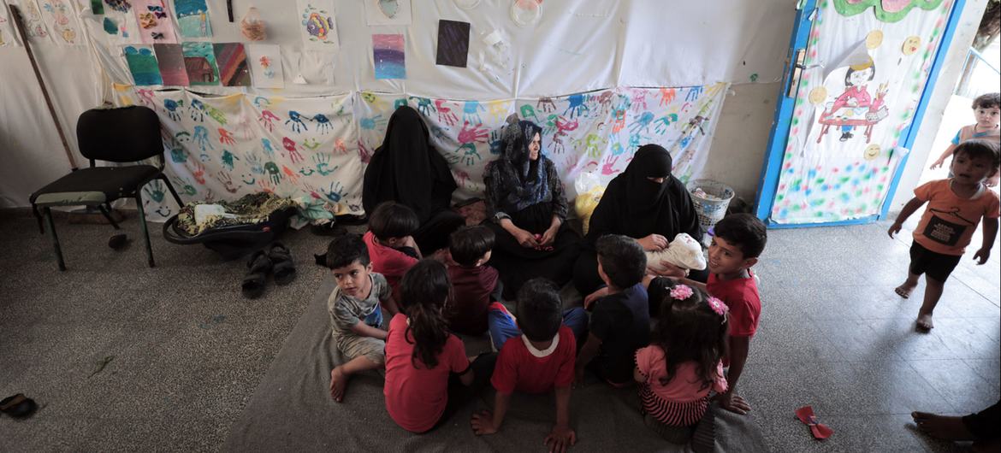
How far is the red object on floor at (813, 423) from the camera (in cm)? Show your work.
Opposite edges: (799, 407), (826, 439)
Physical span ≈ 16.6 cm
Span in the image = √((826 − 799)² + (439 − 407)²) = 42 px
Focal length ≈ 460 px
Distance = focal length × physical span / span in the image = 460 × 16.6 / 42 = 181.8 cm
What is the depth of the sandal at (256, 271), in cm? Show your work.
Opposite edges: (264, 250), (248, 298)
Physical span ≈ 28.8 cm
Span in the image = √((264 − 248)² + (298 − 250)²) = 51 px
Distance = focal length × physical span / span in the image = 460 × 28.8 / 51 = 259.8 cm
